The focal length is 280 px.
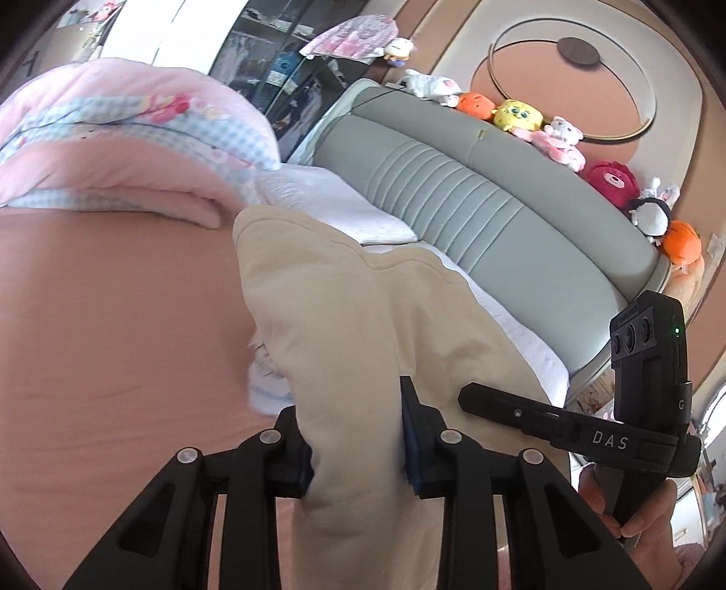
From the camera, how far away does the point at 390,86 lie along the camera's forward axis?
1.02 meters

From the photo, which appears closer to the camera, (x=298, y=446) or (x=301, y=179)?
(x=298, y=446)

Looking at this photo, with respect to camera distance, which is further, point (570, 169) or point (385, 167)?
point (385, 167)

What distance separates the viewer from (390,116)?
37.73 inches

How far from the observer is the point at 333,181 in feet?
3.32

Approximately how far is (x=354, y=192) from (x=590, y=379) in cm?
105.6

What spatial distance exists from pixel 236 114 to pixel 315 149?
811 mm

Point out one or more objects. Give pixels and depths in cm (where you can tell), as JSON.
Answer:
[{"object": "soft cream-coloured garment", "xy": [335, 318]}, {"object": "grey padded headboard", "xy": [476, 196], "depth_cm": 76.9}]

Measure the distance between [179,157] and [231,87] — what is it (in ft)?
4.64

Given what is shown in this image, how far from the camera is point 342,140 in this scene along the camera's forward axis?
106.2cm

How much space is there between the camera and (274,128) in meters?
1.62

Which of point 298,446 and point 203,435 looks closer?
point 298,446

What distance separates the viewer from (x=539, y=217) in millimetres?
692

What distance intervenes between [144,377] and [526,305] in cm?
86.1

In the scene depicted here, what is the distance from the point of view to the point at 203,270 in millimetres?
419

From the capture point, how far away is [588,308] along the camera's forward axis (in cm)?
61.1

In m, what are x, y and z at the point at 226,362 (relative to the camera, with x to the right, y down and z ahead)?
(-0.168, 0.068, 0.319)

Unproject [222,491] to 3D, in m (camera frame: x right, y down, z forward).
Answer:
(-0.040, 0.054, 0.062)
